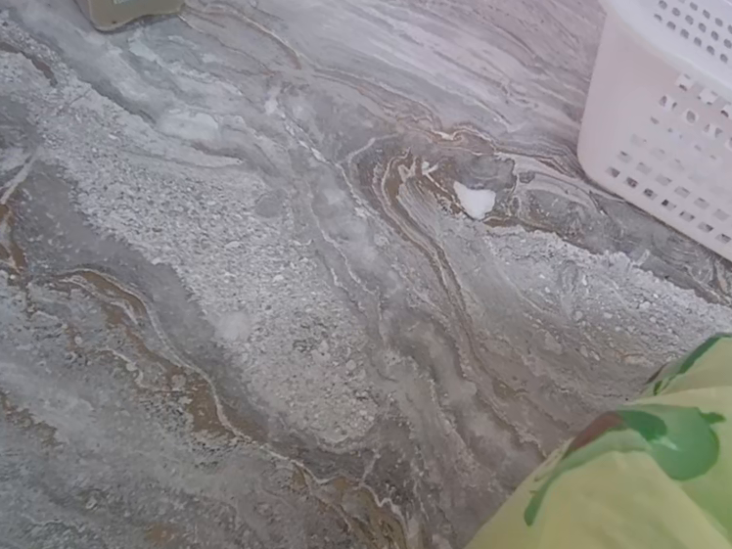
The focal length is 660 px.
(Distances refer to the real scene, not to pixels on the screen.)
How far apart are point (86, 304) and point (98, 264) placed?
16 millimetres

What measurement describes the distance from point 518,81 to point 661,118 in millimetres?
111

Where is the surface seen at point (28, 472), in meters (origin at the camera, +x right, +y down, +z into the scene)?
(-0.108, 0.062, 0.230)

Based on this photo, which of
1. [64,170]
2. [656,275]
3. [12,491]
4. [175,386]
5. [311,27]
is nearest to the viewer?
[12,491]

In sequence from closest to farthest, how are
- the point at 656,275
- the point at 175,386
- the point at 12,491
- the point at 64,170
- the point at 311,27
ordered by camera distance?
the point at 12,491 < the point at 175,386 < the point at 64,170 < the point at 656,275 < the point at 311,27

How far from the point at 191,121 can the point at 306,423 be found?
138 millimetres

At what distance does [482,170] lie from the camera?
0.326 meters

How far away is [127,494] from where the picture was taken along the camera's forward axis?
0.755 ft

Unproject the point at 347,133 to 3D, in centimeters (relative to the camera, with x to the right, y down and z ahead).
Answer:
(-0.6, -6.0, 32.2)

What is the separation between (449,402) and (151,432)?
11.0 cm

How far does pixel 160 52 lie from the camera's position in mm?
326

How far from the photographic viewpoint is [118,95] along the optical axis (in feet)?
1.018

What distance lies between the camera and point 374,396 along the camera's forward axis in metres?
0.260

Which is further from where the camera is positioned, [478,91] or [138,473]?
[478,91]

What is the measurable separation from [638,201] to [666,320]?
58mm

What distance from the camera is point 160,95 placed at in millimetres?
314

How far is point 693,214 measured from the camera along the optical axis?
305mm

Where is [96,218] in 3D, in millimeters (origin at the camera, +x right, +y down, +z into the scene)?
(-101, -18, 280)

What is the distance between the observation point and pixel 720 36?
408 mm

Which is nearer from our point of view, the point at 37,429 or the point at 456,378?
the point at 37,429

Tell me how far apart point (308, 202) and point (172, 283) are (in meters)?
0.066

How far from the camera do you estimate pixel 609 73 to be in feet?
0.883

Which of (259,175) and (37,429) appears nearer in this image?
(37,429)
